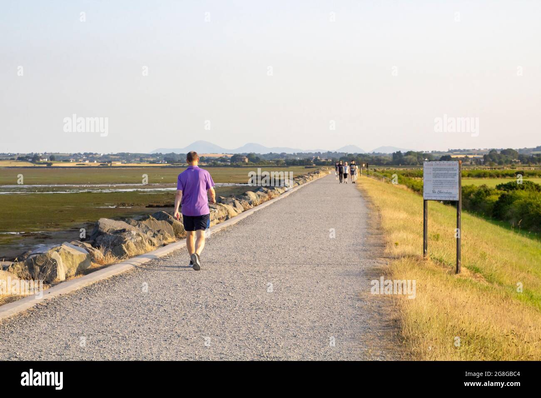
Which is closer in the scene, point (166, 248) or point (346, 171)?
point (166, 248)

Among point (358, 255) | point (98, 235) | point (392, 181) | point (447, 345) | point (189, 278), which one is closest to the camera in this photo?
point (447, 345)

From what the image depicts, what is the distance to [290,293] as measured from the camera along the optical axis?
812 cm

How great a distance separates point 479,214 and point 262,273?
113ft

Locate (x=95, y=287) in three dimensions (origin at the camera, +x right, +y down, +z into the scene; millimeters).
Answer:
(-2482, 1260, 8367)

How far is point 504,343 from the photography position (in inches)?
237

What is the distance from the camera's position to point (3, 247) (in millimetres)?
16625

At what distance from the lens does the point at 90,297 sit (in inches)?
306

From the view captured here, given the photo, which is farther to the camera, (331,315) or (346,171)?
(346,171)

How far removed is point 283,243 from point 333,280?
414 centimetres

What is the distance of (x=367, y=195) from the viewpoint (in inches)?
1194

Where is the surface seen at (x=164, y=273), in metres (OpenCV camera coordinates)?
(-1.72, 1.21, 9.55)

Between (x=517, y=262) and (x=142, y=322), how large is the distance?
44.2ft

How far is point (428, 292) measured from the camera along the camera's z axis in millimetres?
7934

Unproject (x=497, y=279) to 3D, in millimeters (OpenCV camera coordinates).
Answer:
(4533, 1600, 11781)

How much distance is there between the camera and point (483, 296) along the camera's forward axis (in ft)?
28.6

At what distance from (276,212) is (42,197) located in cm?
2133

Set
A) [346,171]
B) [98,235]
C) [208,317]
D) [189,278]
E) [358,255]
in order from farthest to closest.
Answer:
[346,171] → [98,235] → [358,255] → [189,278] → [208,317]

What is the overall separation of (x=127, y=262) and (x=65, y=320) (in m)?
3.53

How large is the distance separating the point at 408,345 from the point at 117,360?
269 cm

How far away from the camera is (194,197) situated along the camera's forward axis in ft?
31.9

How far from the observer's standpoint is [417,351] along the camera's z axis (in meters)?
5.38

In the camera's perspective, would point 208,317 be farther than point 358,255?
No
